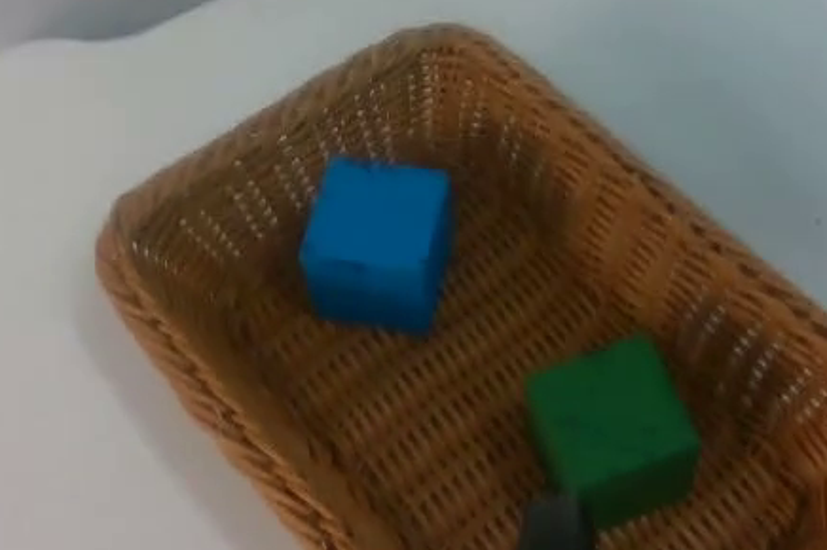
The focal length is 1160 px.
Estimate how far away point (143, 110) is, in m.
0.576
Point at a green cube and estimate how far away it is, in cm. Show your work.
Position in the image: (613, 429)
Endpoints: (584, 356), (647, 511)
Apparent size = √((647 − 584)² + (511 − 356)²) = 167 px
True size ≈ 6.3 cm
Depth = focal length × true size / apparent size = 1160 × 6.3 / 167 = 43.8 cm
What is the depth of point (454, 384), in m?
0.476
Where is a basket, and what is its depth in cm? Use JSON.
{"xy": [385, 446], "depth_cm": 46.0}
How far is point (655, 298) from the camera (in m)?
0.475
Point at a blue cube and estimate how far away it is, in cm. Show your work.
Position in the image: (378, 238)
Endpoints: (364, 323), (387, 166)
Apparent size = √((387 − 364)² + (323 − 166)²) = 159 px
True size ≈ 6.6 cm
Depth = focal length × true size / apparent size = 1160 × 6.6 / 159 = 48.2 cm
